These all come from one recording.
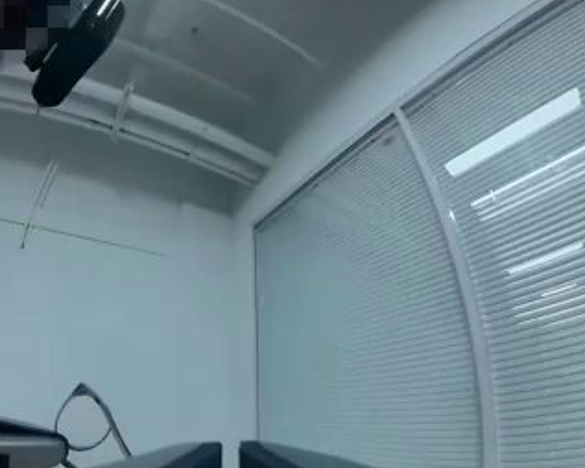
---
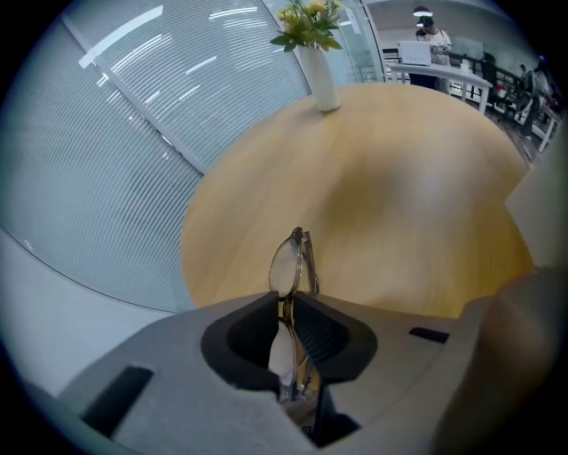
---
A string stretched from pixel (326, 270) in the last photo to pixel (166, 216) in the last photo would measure 86 cm.
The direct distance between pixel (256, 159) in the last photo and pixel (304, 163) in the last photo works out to 16 cm.
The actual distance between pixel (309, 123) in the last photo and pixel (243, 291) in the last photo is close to 42 cm.
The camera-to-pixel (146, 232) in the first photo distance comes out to 160 cm.
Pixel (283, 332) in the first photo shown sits 132 cm from the camera.
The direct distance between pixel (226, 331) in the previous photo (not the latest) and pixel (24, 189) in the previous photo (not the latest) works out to 154 cm.
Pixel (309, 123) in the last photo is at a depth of 31 cm.
